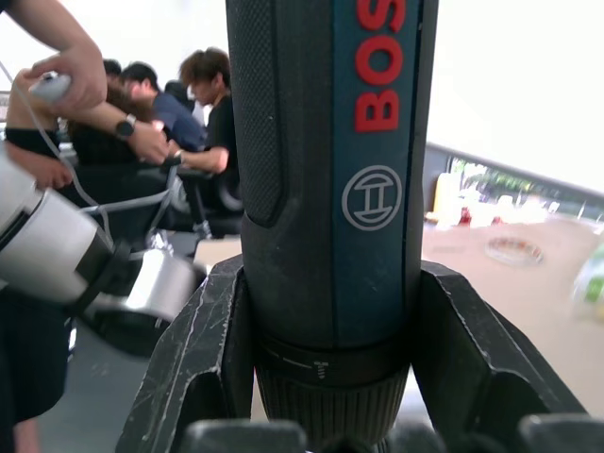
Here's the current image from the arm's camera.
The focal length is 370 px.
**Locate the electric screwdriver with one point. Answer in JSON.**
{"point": [330, 179]}

